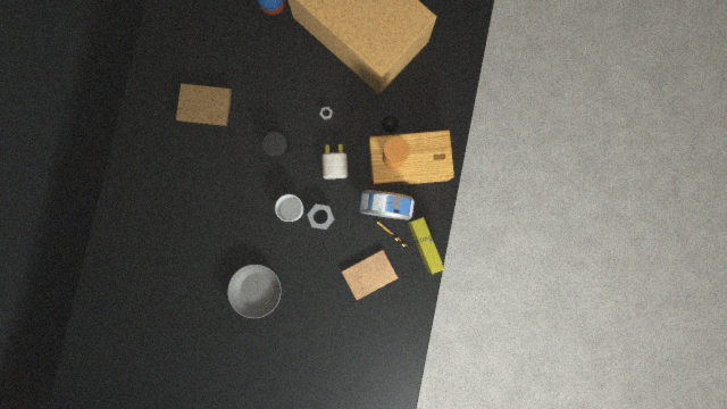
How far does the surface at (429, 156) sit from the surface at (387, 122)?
Approximately 9.3 cm
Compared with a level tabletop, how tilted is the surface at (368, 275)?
Approximately 0 deg
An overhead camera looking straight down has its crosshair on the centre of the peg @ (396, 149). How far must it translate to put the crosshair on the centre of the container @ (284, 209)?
Approximately 18.6 cm
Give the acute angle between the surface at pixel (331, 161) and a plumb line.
Approximately 87 deg
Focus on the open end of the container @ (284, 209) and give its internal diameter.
Approximately 4.2 cm
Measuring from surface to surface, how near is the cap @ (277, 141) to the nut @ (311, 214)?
Approximately 9.8 cm
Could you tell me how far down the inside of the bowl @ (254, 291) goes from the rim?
Approximately 1.7 cm
